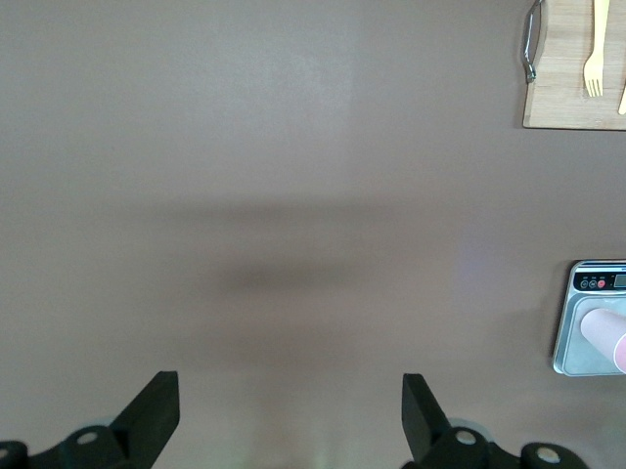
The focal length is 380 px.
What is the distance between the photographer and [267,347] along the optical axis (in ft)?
1.961

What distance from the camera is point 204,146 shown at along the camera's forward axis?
510mm

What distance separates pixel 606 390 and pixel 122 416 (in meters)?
0.839

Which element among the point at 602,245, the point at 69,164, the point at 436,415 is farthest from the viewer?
the point at 602,245

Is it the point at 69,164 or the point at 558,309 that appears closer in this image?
the point at 69,164

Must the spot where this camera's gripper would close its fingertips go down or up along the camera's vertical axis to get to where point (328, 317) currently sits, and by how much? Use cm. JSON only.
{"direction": "down", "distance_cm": 6.0}

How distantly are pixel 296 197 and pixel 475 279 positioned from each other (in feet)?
1.021

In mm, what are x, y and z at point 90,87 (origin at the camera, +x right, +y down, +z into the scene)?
(-288, -193, 479)

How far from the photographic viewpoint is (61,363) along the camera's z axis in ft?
1.890

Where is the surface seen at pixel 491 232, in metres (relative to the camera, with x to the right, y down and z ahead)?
(0.268, -0.010, 0.578)

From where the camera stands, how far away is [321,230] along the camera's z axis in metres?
0.554

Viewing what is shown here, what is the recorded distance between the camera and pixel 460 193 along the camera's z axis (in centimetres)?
55.8

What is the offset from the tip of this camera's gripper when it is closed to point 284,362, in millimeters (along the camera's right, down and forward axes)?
(-41, 137, 443)

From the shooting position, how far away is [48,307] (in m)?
0.550

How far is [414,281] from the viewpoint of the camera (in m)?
0.589

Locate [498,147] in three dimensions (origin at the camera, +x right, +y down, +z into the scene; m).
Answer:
(0.263, -0.132, 0.544)

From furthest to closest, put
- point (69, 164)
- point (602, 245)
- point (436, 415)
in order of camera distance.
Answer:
point (602, 245) > point (69, 164) > point (436, 415)

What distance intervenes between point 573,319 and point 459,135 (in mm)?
353

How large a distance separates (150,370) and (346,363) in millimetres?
312

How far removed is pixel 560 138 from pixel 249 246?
0.480 m

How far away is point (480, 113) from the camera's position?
529mm

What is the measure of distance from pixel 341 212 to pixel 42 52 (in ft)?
1.411

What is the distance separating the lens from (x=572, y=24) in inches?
19.64

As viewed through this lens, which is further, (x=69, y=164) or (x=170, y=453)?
(x=170, y=453)

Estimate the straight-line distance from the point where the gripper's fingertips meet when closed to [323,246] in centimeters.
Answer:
40.1

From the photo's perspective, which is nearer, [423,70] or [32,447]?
[423,70]

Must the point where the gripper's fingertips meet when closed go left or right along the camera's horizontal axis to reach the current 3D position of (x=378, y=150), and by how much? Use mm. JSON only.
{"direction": "right", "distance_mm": 97}
